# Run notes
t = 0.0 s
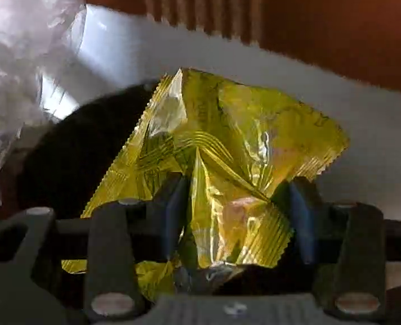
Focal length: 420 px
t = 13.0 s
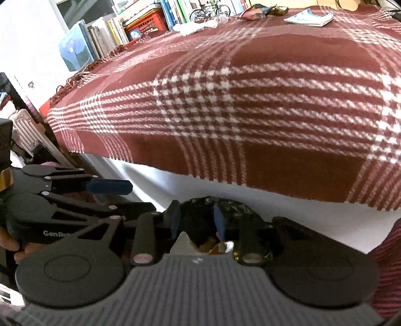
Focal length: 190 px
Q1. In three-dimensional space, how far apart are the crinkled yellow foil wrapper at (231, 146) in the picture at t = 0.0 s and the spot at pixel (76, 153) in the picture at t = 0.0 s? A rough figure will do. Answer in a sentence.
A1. The crinkled yellow foil wrapper at (231, 146) in the picture at t = 0.0 s and the spot at pixel (76, 153) in the picture at t = 0.0 s sit about 0.29 meters from each other.

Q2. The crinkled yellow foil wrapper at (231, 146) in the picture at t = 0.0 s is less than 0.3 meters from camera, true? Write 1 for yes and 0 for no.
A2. 1

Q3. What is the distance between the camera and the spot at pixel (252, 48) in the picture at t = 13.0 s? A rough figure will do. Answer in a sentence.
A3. The camera depth at the spot at pixel (252, 48) in the picture at t = 13.0 s is 0.14 meters.

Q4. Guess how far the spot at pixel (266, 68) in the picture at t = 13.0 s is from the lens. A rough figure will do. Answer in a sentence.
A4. Relative to the camera, the spot at pixel (266, 68) in the picture at t = 13.0 s sits at a depth of 0.12 meters.

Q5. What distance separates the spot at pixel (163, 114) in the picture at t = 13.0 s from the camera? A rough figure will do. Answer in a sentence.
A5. The spot at pixel (163, 114) in the picture at t = 13.0 s has a depth from the camera of 0.20 meters.

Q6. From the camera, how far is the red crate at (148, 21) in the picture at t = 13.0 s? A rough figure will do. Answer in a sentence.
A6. The camera sees the red crate at (148, 21) in the picture at t = 13.0 s at a depth of 0.65 meters.

